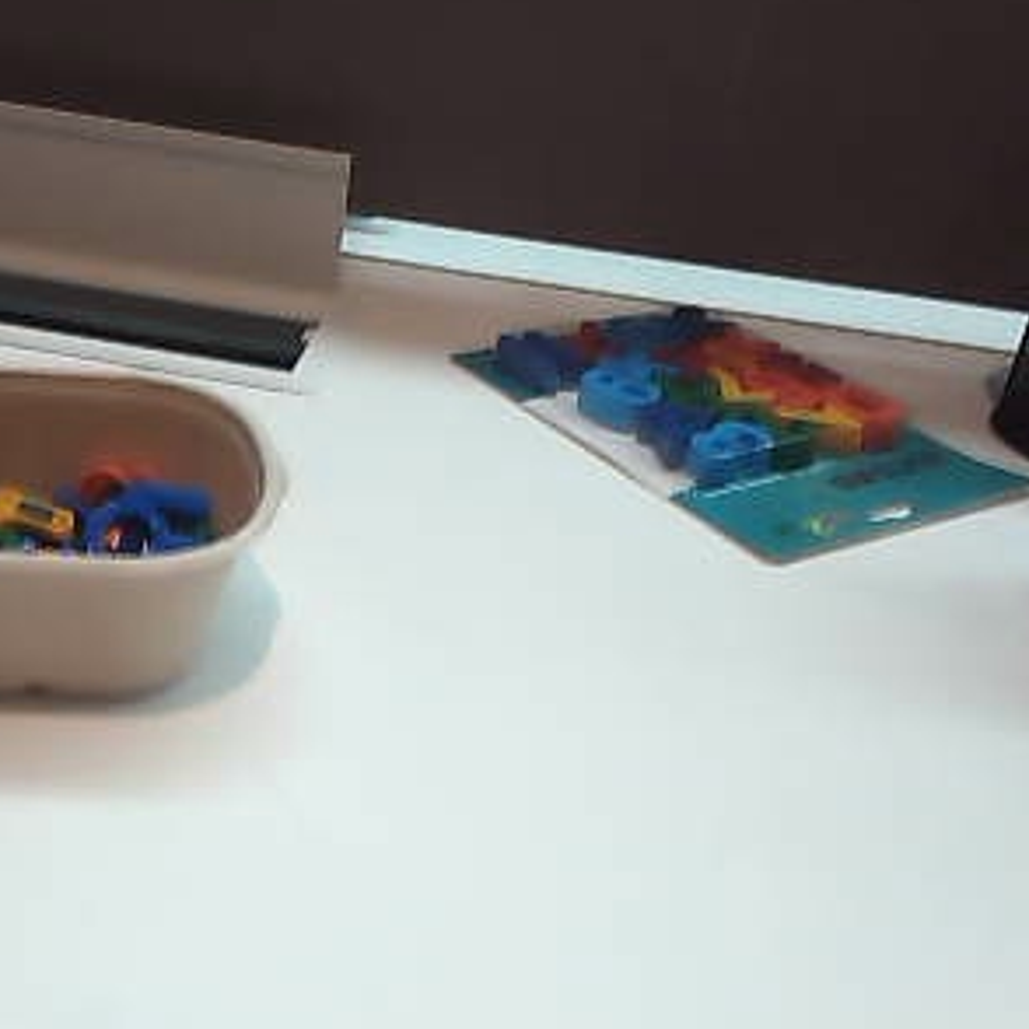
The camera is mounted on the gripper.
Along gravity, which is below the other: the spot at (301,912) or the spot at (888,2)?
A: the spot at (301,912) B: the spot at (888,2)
A
